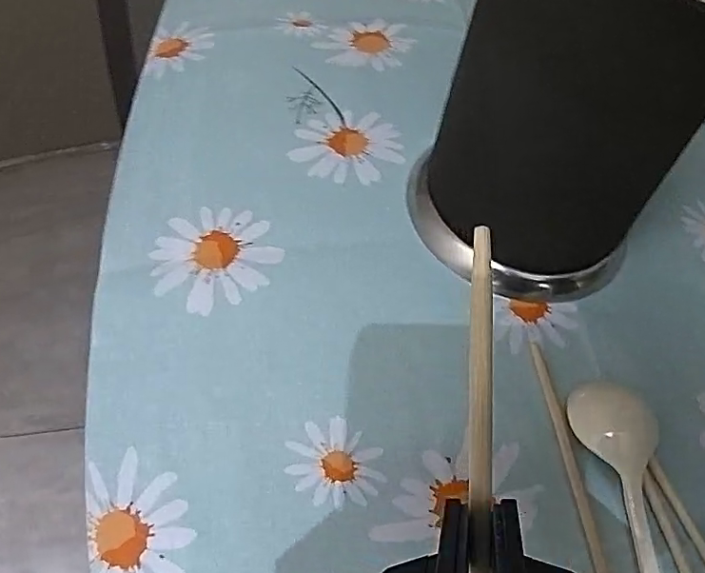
Let me check the distance from the spot at pixel 666,188 to the spot at pixel 54,282. Give it in mm. A rough figure will do. Just the number.
Answer:
1341
Could you check if the spot at pixel 558,65 is closer to the camera than 140 millimetres?
Answer:
No.
Distance from the spot at pixel 396,202 to the spot at pixel 157,13 (mm)? A rough figure will do. Just the number.
Answer:
1207
Relative to the camera, is the spot at pixel 666,188 farther off than the spot at pixel 54,282?
Answer:
No.
